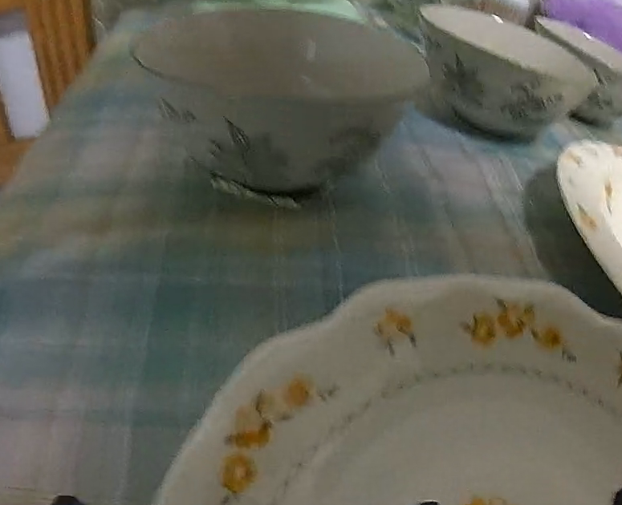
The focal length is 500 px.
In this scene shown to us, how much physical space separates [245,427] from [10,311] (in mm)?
116

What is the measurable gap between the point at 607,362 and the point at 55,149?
28.7 centimetres

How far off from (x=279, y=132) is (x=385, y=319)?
7.4cm

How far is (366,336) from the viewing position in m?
0.140

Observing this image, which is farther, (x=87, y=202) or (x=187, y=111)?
(x=87, y=202)

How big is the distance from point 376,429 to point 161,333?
8.3cm

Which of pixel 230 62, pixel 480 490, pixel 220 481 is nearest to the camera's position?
pixel 220 481

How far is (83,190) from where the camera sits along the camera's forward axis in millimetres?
224

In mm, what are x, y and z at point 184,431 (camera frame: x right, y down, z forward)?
(-39, 55, 141)

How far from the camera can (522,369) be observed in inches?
6.11

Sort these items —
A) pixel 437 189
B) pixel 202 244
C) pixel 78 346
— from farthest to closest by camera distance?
pixel 437 189, pixel 202 244, pixel 78 346

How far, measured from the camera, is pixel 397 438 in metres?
0.137

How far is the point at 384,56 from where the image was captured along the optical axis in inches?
8.88

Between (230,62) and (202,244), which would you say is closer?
(202,244)

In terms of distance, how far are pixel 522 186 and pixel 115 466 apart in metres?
0.265

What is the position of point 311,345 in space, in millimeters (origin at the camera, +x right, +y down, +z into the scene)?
(0, 25, 131)

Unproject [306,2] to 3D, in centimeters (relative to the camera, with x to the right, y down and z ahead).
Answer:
(0.4, -25.3, 44.9)

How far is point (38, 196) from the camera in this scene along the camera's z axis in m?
0.219

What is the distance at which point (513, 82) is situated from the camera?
262 millimetres

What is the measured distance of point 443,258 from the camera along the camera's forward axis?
0.219 metres

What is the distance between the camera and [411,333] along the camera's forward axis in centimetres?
14.7

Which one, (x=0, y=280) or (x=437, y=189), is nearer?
(x=0, y=280)

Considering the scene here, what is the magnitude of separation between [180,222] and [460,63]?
0.627ft
